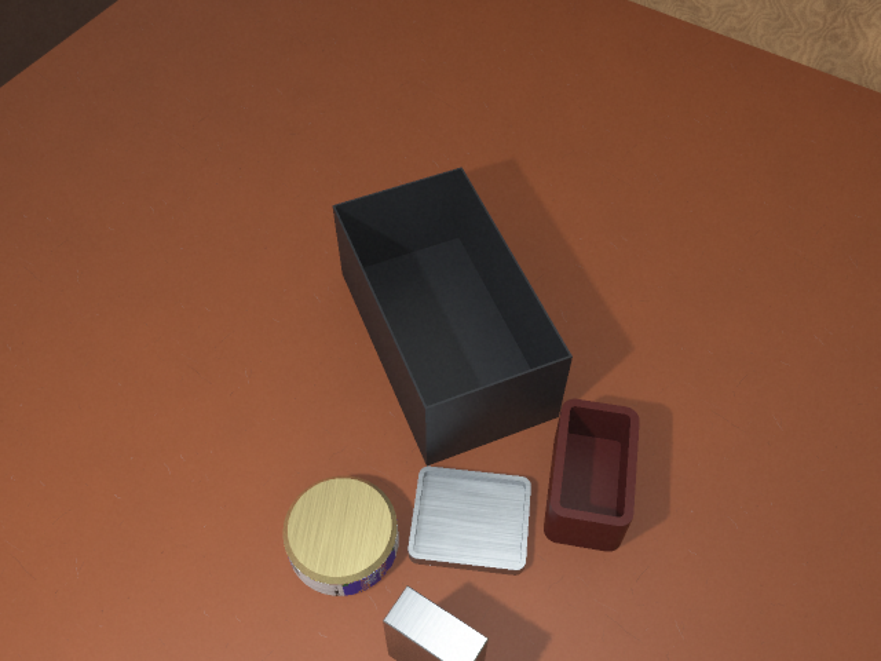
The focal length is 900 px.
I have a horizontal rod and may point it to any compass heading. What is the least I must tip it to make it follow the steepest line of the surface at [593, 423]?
90 degrees

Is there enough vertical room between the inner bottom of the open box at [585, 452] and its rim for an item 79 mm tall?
No

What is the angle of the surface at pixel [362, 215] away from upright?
0 degrees

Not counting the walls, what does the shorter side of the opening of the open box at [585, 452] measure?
47 mm

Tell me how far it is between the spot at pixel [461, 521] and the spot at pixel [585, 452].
117 mm

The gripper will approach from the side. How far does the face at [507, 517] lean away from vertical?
90 degrees

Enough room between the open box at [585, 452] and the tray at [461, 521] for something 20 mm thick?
No

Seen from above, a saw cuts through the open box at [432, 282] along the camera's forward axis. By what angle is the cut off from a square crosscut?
68 degrees

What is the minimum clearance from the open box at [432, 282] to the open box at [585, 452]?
12 mm

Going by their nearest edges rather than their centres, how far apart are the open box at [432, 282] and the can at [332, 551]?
48 mm

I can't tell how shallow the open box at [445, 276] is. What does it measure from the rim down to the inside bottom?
93 mm

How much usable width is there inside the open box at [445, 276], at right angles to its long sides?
116 mm

